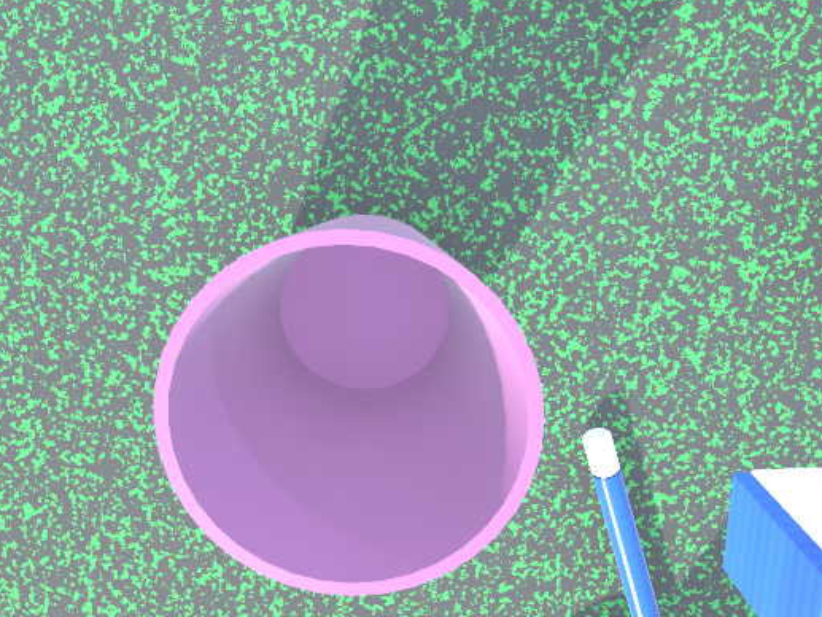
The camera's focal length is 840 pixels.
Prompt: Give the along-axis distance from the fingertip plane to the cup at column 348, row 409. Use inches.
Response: About 4.9 in.

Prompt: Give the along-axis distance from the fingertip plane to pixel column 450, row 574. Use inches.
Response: About 5.2 in.

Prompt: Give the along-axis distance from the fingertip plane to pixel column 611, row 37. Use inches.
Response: About 5.5 in.

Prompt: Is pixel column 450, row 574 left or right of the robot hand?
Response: Right.

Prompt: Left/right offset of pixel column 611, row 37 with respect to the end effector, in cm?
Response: 7.7 cm right.

